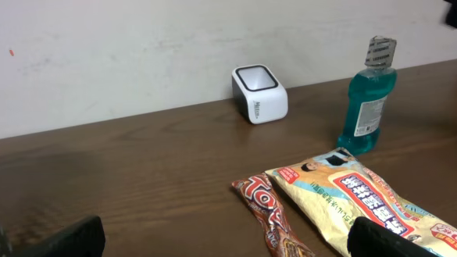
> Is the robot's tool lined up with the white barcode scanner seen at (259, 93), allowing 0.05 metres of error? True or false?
false
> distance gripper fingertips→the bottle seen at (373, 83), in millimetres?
approximately 343 millimetres
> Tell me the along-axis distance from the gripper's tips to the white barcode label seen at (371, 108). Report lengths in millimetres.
approximately 280 millimetres
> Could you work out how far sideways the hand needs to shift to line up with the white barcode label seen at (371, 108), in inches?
right 8.4 inches
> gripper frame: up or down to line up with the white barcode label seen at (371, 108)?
down
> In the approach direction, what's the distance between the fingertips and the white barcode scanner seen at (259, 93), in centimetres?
approximately 42.1 centimetres
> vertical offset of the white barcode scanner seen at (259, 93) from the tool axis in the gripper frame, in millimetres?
down 64 millimetres
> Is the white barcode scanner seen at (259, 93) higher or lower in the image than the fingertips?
higher
